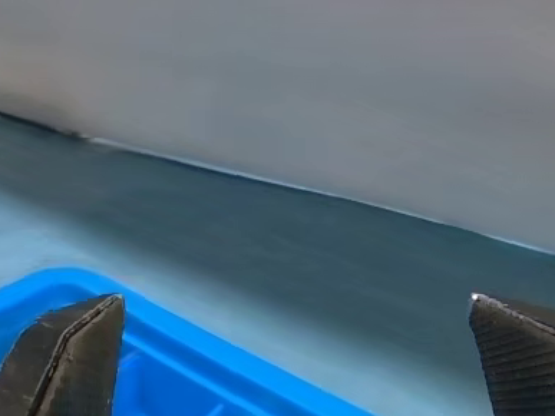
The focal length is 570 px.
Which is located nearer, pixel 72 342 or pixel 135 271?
pixel 72 342

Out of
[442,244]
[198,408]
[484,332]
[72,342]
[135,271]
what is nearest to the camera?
[72,342]

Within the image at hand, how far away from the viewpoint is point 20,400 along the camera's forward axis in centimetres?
6.3

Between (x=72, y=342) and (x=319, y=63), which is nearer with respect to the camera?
(x=72, y=342)

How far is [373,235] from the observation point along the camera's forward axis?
0.49 metres

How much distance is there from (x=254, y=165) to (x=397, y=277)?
18.6cm

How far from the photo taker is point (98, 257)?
0.41 m

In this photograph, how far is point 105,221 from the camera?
0.46 metres

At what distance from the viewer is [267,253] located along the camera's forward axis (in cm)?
43.9

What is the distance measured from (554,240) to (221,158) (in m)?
0.30

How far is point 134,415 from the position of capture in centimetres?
25.2

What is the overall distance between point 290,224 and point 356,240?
0.06m

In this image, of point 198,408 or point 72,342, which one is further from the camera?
point 198,408

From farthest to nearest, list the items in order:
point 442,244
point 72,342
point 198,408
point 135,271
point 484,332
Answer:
point 442,244
point 135,271
point 198,408
point 484,332
point 72,342

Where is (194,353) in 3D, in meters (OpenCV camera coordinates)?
(-0.035, 0.062, 0.233)

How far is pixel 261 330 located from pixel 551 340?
0.28m

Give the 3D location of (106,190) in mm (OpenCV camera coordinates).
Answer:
(-159, -16, 516)

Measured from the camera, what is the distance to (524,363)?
86 mm

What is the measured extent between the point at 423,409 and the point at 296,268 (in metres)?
0.15

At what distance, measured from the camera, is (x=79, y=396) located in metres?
0.07

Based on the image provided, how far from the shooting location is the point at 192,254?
426 mm

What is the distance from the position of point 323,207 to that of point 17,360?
0.47 metres

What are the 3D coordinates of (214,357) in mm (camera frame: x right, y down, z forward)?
(-26, 63, 229)
